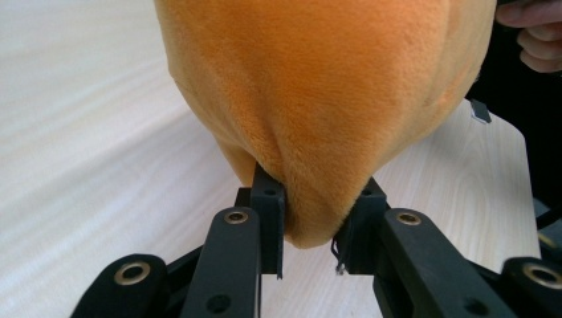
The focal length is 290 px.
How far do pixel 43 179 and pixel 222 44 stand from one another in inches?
6.20

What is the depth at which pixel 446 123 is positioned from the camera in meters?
0.34

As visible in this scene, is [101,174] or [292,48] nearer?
[292,48]

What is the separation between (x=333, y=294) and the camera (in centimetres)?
16.5

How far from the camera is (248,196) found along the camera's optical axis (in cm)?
8.8

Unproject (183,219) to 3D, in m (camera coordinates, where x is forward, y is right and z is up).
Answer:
(0.171, -0.058, -0.036)

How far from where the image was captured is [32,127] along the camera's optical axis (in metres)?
0.18

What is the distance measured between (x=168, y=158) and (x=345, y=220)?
0.15 m

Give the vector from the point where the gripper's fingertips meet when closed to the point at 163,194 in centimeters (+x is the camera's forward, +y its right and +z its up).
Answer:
(6.4, -8.2, -1.4)

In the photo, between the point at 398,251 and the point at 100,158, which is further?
the point at 100,158

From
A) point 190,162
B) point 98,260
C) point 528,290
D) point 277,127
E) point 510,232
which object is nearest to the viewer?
point 528,290

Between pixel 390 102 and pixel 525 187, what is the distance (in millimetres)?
326

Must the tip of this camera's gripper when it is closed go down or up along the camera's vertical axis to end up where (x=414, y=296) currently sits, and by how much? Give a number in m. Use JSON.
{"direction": "down", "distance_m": 0.018}

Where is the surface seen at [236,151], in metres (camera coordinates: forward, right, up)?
(0.097, -0.015, 0.003)

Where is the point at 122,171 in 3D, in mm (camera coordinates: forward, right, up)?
(180, -99, -8)

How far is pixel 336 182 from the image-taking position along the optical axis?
77 millimetres

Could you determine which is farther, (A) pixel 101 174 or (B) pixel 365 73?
(A) pixel 101 174

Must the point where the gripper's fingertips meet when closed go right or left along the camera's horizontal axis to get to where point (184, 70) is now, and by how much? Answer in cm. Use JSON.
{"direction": "left", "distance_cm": 3.7}

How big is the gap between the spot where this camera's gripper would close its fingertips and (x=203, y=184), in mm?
98

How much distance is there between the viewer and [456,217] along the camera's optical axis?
237 millimetres

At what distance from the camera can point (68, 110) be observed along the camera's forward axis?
199 millimetres

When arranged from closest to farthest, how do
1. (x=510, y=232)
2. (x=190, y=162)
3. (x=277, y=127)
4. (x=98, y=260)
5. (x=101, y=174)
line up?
(x=277, y=127) < (x=98, y=260) < (x=101, y=174) < (x=190, y=162) < (x=510, y=232)

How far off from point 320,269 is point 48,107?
0.693 ft

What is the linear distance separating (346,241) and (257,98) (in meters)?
0.05

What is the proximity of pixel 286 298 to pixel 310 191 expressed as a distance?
0.336 ft

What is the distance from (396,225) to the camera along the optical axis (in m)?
0.07

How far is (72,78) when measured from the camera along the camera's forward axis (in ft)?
0.72
